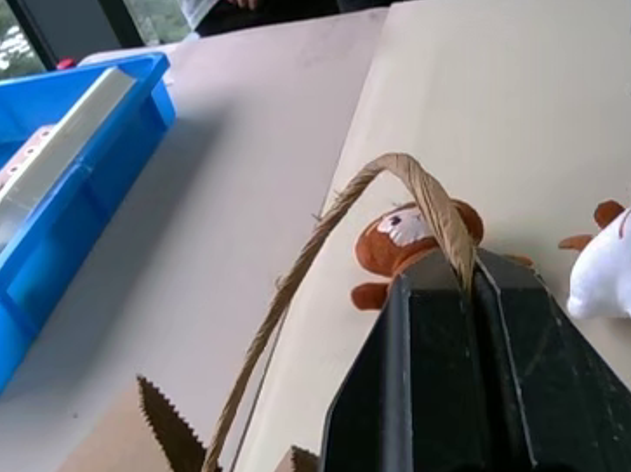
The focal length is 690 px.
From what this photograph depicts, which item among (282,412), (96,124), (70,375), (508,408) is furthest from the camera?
(96,124)

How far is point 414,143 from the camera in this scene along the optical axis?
0.488 metres

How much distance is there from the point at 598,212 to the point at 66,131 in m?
0.372

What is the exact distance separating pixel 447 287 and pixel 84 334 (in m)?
0.400

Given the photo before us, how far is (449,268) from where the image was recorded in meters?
0.085

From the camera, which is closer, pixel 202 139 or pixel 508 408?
pixel 508 408

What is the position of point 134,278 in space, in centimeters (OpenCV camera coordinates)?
(-11.8, 2.9, 47.2)

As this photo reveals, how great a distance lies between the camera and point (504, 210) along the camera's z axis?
0.393 meters

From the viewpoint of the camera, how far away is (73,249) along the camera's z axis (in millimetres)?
491

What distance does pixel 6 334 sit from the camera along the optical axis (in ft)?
1.390

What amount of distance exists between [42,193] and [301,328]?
209mm

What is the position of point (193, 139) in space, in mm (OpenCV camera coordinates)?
(-103, -81, 603)

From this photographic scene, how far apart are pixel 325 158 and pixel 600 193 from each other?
20.8 cm

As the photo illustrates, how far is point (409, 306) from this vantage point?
0.074m

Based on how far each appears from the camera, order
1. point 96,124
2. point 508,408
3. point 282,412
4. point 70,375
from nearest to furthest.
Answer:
point 508,408, point 282,412, point 70,375, point 96,124

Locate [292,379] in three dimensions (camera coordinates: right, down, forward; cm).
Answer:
(-1.1, 7.3, 35.3)

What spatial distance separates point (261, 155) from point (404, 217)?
0.744 feet

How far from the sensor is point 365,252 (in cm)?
35.3

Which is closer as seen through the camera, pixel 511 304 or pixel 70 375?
pixel 511 304

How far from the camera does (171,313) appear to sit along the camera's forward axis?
433mm

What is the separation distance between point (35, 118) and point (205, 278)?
323 millimetres

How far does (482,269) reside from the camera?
0.270 feet

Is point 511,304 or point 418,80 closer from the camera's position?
point 511,304
